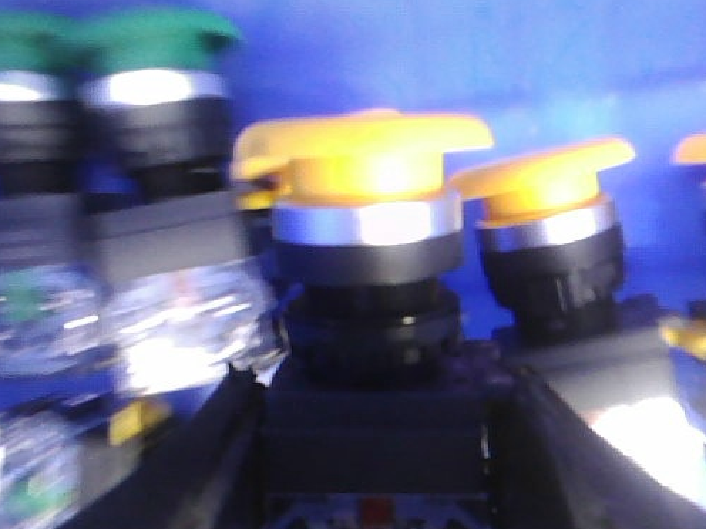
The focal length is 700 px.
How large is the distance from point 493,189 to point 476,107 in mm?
35

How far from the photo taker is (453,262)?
10.7 cm

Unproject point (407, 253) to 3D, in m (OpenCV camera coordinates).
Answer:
(0.008, -0.002, 0.101)

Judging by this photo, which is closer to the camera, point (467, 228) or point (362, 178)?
point (362, 178)

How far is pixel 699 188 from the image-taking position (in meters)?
0.163

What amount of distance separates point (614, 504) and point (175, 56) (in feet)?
0.392

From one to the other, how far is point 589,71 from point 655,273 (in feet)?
0.166

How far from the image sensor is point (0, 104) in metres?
0.155

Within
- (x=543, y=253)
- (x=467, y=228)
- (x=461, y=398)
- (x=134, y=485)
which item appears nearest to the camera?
(x=134, y=485)

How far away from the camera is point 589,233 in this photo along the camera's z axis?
0.140 m

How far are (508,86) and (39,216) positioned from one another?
0.368 ft

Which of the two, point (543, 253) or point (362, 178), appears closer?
point (362, 178)

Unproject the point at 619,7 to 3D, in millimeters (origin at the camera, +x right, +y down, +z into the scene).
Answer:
(62, -60, 163)

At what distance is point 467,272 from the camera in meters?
0.172

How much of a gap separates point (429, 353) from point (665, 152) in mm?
94

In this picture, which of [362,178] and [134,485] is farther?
[362,178]

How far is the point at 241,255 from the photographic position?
152mm

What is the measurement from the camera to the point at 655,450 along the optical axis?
0.470ft

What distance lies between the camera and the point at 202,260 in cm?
15.3

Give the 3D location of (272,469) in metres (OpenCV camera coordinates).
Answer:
(-0.012, 0.030, 0.102)

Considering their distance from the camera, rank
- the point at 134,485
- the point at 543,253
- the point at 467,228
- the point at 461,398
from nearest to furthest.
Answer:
the point at 134,485
the point at 461,398
the point at 543,253
the point at 467,228

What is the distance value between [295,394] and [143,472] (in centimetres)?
2.5

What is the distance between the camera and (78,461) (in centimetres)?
15.9
